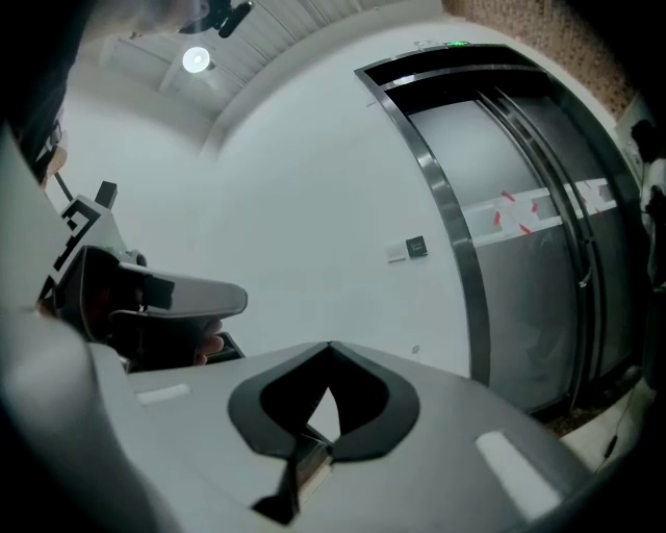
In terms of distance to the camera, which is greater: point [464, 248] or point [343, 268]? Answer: point [343, 268]
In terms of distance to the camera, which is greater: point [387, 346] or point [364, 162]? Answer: point [364, 162]
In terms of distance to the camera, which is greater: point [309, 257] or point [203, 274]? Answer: point [203, 274]
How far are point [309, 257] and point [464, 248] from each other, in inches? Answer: 33
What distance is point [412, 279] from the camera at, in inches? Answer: 27
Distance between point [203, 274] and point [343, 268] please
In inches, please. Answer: 78
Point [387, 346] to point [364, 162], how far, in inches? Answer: 42
